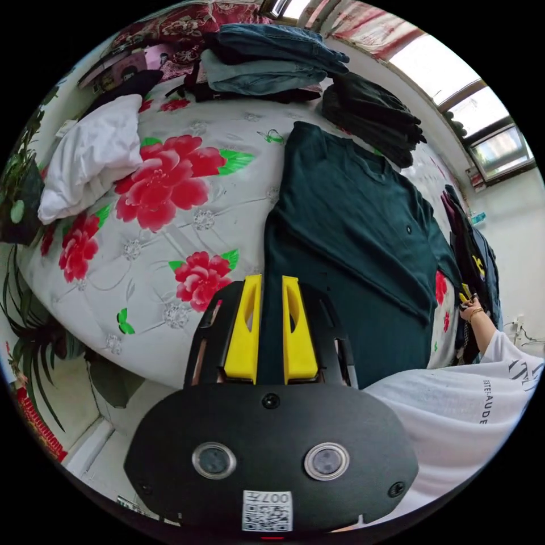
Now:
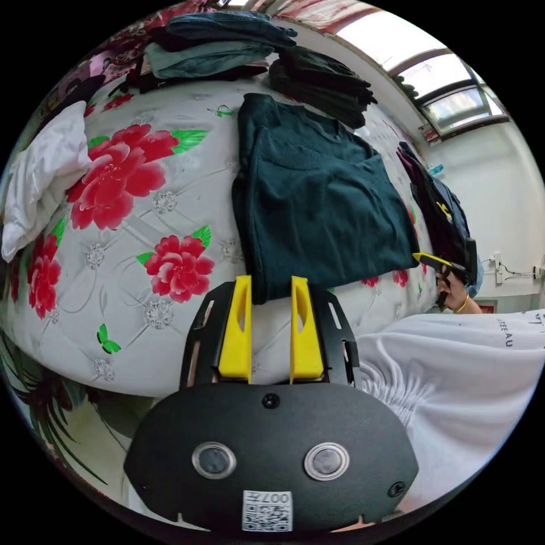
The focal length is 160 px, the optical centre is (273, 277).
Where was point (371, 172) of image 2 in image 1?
[411, 217]
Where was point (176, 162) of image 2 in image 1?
[220, 183]
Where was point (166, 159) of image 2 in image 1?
[211, 177]
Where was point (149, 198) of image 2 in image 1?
[190, 213]
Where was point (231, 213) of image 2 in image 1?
[261, 243]
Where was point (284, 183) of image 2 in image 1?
[319, 220]
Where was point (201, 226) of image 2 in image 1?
[232, 249]
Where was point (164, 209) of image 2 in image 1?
[202, 226]
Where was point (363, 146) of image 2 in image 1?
[407, 187]
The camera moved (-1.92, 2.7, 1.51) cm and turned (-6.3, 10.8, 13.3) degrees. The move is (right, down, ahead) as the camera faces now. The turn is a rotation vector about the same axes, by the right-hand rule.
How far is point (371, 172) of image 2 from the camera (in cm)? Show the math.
In image 1: (411, 217)
Lens distortion: too large to triangulate
Estimated depth ~ 42.6 cm
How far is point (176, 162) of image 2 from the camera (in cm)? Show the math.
In image 1: (220, 183)
Lens distortion: too large to triangulate
Estimated depth ~ 20.8 cm
